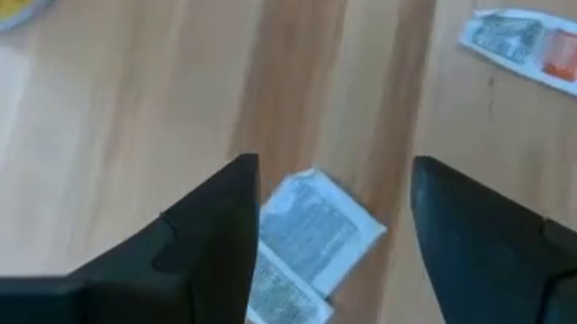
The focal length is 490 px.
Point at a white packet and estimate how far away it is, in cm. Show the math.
Position in the image: (553, 50)
Edges: (527, 77), (548, 15)
Size in the image = √((548 - 527)² + (77 - 15)²) = 65 px
Actual size ≈ 3.1 cm
Distance from the camera = focal length × actual size / size in the image = 490 × 3.1 / 65 = 23.4 cm
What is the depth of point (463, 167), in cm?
21.9
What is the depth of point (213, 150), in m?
0.249
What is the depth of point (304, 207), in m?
0.232
